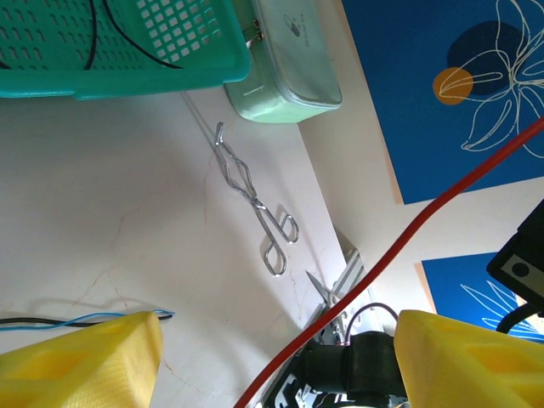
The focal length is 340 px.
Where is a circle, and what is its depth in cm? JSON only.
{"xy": [454, 82], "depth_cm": 56.1}
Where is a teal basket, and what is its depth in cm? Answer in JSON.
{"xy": [46, 34], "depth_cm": 28.0}
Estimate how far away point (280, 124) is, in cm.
57.7
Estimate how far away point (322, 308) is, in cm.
56.7
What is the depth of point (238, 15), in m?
0.42
